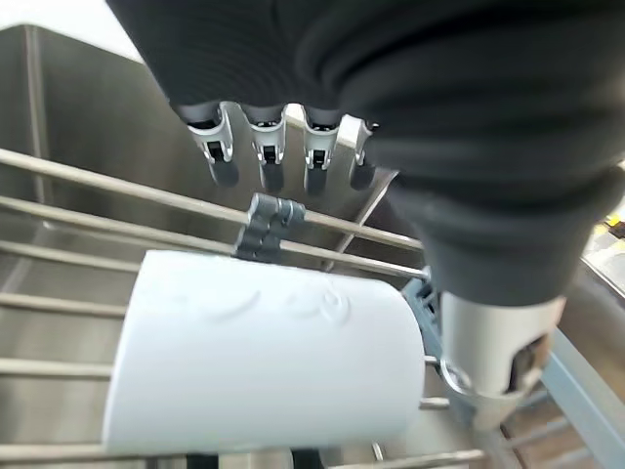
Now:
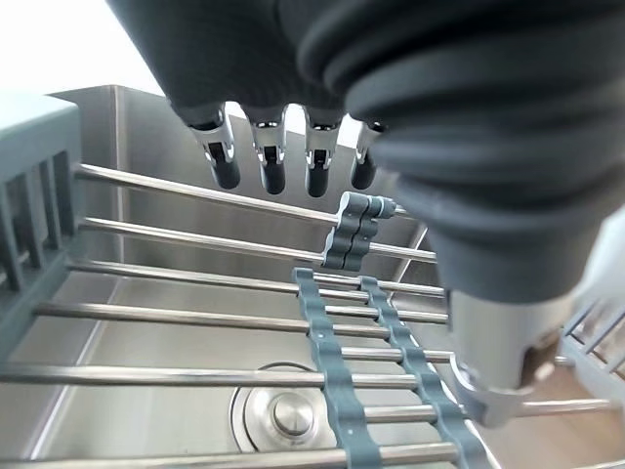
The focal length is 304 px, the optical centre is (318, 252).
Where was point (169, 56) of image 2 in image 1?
on the gripper
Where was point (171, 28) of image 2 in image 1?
on the gripper
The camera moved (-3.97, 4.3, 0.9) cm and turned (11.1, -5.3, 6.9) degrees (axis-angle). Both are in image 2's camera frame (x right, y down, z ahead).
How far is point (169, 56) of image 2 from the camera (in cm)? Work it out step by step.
Match in image 1: it moves with the camera, so can't triangulate
Estimated depth ≈ 7.0 cm
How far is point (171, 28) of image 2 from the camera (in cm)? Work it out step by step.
Match in image 1: it moves with the camera, so can't triangulate
Estimated depth ≈ 6.4 cm
